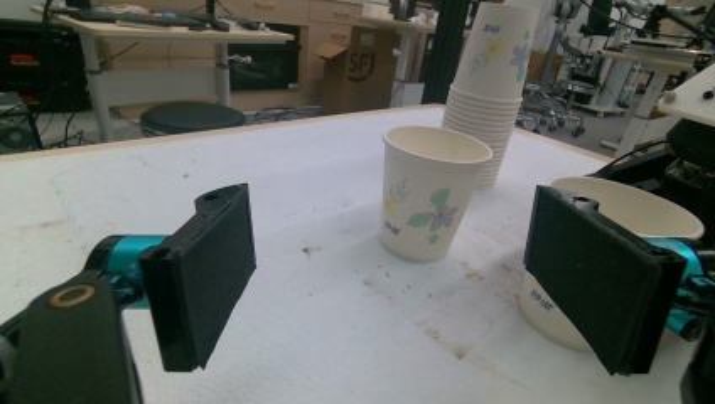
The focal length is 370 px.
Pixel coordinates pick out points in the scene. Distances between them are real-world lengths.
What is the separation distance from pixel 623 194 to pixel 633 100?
15.303 feet

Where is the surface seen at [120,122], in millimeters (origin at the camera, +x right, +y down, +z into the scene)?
(-1193, -402, 1827)

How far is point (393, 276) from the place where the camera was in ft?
0.799

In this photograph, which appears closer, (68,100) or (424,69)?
(68,100)

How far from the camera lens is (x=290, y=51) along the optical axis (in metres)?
2.701

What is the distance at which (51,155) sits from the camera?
339 mm

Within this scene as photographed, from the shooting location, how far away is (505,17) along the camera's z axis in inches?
12.49

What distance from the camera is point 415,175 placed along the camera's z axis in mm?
225

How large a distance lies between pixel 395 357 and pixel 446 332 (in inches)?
1.43

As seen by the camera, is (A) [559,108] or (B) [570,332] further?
(A) [559,108]

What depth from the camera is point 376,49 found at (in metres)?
2.517

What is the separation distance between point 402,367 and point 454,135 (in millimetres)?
168

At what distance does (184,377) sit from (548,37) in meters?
4.239

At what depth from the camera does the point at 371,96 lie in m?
2.668

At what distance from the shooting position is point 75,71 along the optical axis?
6.685ft

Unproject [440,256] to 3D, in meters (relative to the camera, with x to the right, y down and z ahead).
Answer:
(0.060, 0.040, 0.264)

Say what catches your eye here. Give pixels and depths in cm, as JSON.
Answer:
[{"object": "standing cup", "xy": [430, 194], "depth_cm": 22.9}, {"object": "held cup", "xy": [629, 197], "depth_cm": 21.2}]

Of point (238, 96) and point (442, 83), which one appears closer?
point (442, 83)
